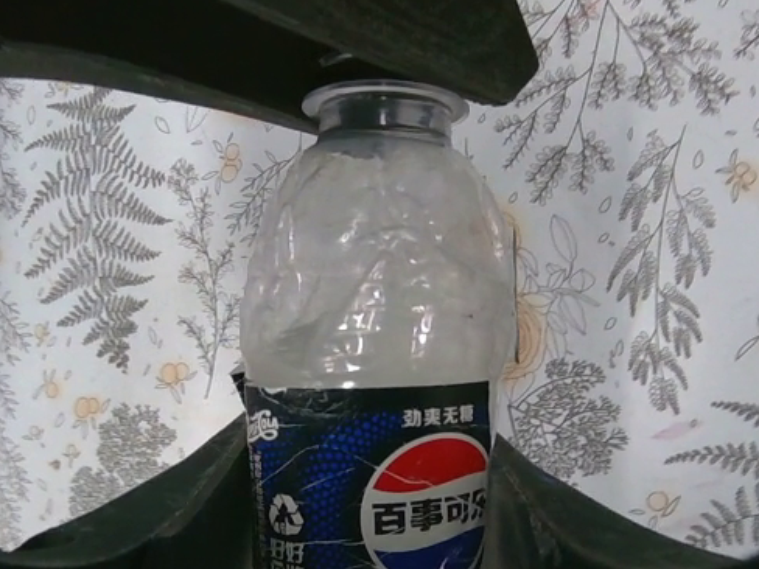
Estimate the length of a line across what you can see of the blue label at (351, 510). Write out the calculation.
Real size ~ 3.9 cm
Edge pixels: (255, 511), (483, 510)
Apparent size = sqrt((483 - 255)**2 + (511 - 510)**2) = 228 px
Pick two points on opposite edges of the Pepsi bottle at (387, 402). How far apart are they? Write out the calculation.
Real size ~ 4.3 cm
Edge pixels: (246, 400), (495, 404)
Apparent size = sqrt((495 - 246)**2 + (404 - 400)**2) = 249 px
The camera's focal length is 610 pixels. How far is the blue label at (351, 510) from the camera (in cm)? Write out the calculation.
Depth = focal length * real size / apparent size = 610 * 3.9 / 228 = 10.4 cm
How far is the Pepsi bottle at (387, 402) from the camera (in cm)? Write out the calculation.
Depth = focal length * real size / apparent size = 610 * 4.3 / 249 = 10.5 cm
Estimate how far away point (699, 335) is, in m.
0.232
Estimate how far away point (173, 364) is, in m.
0.310
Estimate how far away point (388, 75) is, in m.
0.109
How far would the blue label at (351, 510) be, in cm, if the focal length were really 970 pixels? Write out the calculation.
Depth = focal length * real size / apparent size = 970 * 3.9 / 228 = 16.6 cm
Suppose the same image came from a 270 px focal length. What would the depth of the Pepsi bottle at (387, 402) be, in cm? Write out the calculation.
Depth = focal length * real size / apparent size = 270 * 4.3 / 249 = 4.7 cm
